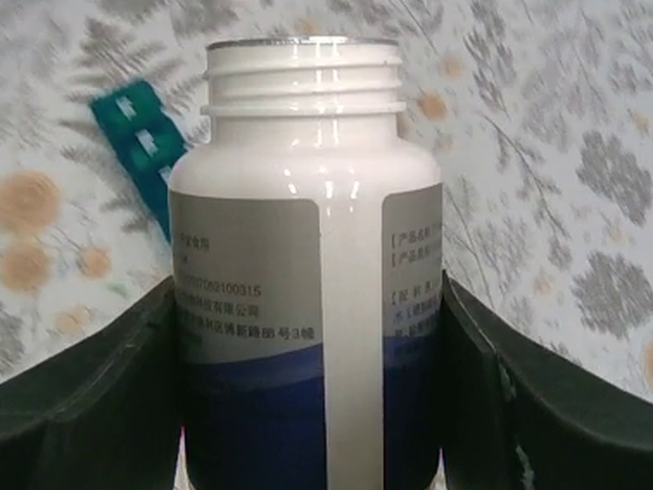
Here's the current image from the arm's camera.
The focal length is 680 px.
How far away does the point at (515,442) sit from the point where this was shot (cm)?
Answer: Its depth is about 8.7 cm.
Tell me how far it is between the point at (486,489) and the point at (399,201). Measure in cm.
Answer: The distance is about 4.5 cm.
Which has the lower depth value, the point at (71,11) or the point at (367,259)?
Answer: The point at (367,259) is closest.
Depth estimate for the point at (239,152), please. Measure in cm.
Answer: 10.8 cm from the camera.
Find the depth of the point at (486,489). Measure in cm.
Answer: Close to 10.2 cm.
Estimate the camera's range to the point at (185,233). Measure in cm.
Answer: 11.3 cm, roughly.
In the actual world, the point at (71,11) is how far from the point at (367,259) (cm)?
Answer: They're about 41.9 cm apart.
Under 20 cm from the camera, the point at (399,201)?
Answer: Yes.
